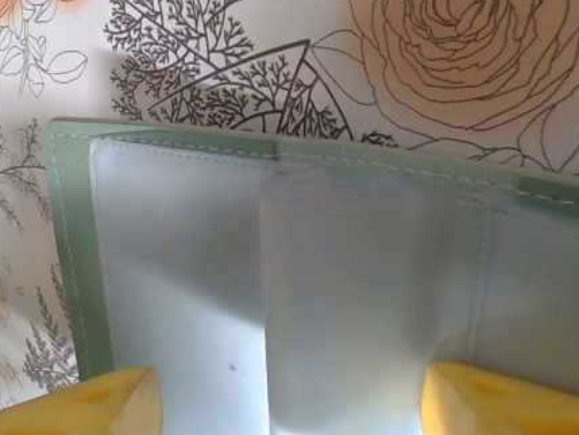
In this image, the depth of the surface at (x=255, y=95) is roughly 0.105 meters.
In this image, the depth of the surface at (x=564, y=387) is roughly 0.081 meters.
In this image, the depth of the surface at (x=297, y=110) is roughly 0.100 meters.
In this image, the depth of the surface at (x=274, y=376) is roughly 0.108 meters.
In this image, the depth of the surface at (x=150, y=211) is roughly 0.117 meters.
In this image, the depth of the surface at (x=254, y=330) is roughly 0.110 meters.
